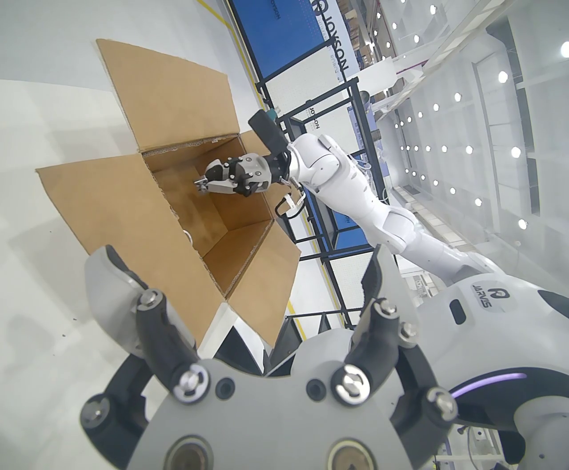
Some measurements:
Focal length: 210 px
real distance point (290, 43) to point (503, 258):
5.15 m
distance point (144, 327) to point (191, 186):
0.51 m
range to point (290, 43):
2.65 m
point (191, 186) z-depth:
0.53 m
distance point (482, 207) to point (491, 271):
5.26 m
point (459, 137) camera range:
4.12 m
